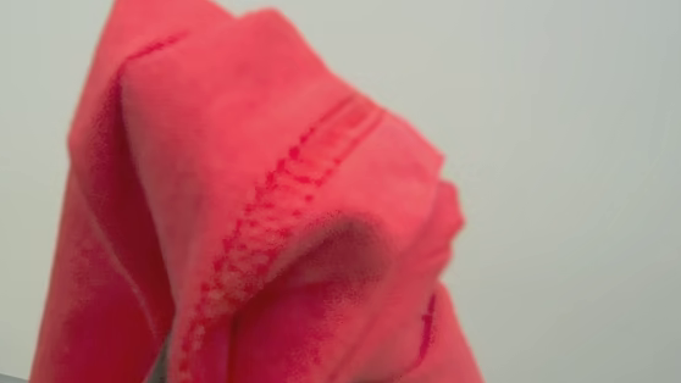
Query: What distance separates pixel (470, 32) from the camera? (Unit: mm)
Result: Approximately 565 mm
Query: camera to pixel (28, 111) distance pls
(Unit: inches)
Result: Approximately 26 in
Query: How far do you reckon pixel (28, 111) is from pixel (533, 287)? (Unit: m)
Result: Approximately 0.58 m
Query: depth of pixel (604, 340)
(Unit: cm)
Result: Approximately 63 cm
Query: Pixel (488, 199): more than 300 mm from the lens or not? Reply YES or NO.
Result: YES
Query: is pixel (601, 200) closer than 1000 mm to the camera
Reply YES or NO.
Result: YES
